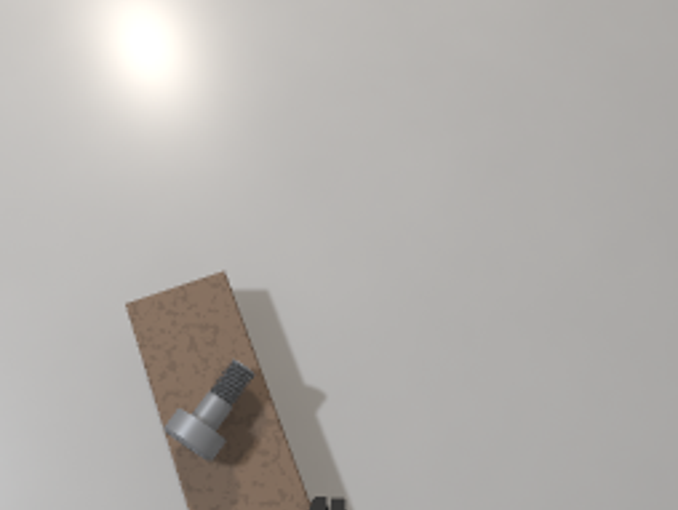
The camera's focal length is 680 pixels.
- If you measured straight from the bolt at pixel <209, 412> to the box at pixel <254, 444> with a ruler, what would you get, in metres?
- 0.022 metres
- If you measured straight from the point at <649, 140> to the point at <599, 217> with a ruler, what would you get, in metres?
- 0.054 metres
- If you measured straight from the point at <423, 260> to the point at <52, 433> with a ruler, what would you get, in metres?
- 0.157 metres
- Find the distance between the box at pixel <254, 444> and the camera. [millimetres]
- 232 millimetres
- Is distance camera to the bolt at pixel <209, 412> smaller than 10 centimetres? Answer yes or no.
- no
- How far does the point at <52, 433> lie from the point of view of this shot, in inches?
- 9.8 inches
